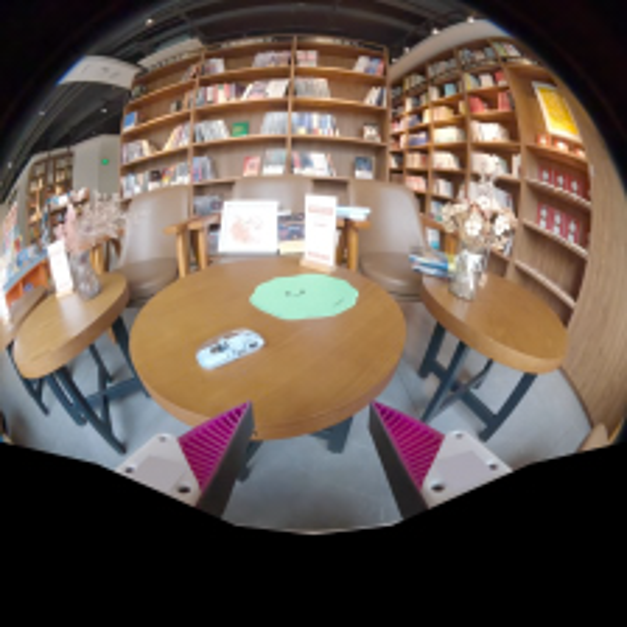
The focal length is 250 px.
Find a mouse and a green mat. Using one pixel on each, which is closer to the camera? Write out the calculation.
Mouse: at (230, 351), depth ~ 36.5 cm
Green mat: at (303, 295), depth ~ 57.0 cm
Comparison: 36.5 < 57.0
Answer: mouse
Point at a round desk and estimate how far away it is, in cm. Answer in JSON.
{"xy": [309, 379], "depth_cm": 34.6}
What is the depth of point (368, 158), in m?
1.93
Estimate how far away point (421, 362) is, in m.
1.15
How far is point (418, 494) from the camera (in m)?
0.06
